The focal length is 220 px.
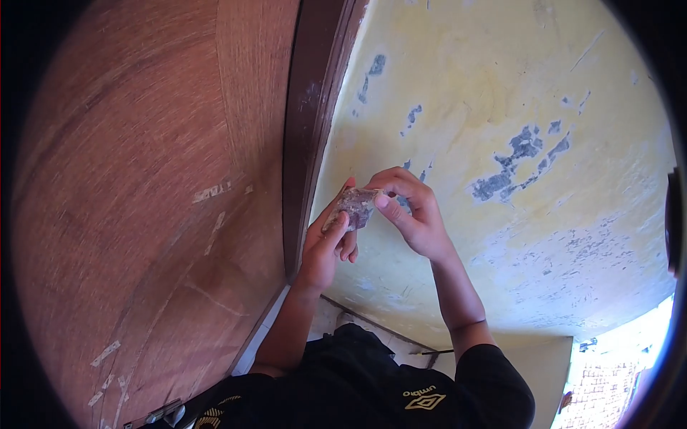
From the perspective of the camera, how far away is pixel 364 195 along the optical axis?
0.277 metres

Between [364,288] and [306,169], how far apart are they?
675mm

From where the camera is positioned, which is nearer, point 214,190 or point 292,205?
point 214,190

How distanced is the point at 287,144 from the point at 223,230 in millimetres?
197

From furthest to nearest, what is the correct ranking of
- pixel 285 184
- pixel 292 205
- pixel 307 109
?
pixel 292 205, pixel 285 184, pixel 307 109

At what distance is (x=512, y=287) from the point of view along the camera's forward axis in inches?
18.45

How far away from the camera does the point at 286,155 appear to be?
0.415 metres

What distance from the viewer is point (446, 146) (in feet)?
1.022

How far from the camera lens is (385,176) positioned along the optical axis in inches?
11.53

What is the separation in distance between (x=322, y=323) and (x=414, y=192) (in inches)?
53.16

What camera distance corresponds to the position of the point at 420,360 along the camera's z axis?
1337 millimetres

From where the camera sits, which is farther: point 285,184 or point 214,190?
point 285,184

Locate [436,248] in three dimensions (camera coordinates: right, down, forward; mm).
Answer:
(119, 35, 279)

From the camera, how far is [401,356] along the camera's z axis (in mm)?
1327

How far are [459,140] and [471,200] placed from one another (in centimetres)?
12.4

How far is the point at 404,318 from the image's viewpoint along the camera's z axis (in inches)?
41.16

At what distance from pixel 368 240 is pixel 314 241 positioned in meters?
0.360

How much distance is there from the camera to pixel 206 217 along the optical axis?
28.4 centimetres

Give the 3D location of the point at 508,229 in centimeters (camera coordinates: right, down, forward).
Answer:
(32.4, 1.3, 35.5)

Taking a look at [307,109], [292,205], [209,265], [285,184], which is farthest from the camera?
[292,205]

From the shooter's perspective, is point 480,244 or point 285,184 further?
point 285,184

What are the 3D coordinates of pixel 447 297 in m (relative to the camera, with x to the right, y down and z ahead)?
(0.181, 0.135, 0.353)

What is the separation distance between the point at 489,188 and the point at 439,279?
182mm
